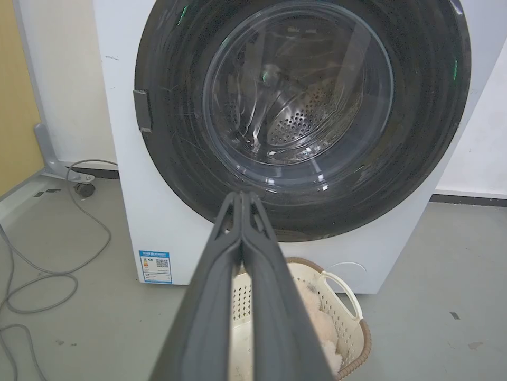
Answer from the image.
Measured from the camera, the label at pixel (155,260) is 61.1 centimetres away.
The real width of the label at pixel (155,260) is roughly 7.1 centimetres.
